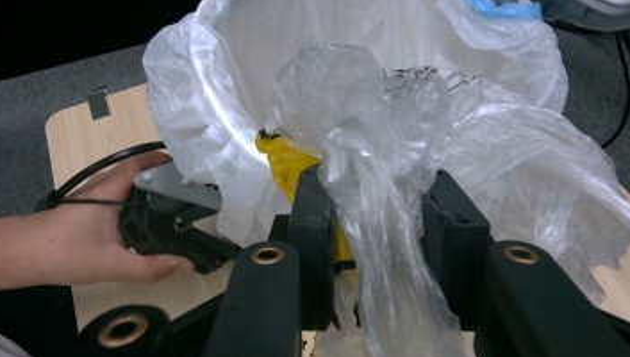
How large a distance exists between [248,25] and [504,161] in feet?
0.747

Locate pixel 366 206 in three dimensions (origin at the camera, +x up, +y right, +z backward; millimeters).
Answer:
(-6, 12, -87)

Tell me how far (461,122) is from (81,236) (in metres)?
0.283

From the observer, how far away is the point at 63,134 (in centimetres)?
48.5

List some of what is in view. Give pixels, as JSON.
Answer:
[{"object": "crumpled clear plastic bag", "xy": [379, 188]}]

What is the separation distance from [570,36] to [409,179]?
72.99 inches

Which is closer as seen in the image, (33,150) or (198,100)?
(198,100)

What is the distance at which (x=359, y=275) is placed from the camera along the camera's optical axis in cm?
8.5

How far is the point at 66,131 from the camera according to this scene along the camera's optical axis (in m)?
0.487

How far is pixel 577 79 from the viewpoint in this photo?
1396 mm

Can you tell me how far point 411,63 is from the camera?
0.345 metres

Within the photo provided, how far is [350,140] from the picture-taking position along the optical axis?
9.3 cm

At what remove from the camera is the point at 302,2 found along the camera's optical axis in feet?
0.957

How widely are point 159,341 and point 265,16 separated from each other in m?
0.269

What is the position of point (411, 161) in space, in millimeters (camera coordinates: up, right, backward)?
(4, 23, -93)

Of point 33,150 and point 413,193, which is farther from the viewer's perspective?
point 33,150

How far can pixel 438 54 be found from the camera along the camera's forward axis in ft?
1.018

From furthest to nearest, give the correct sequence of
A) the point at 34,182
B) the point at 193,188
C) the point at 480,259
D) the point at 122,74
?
the point at 122,74
the point at 34,182
the point at 193,188
the point at 480,259
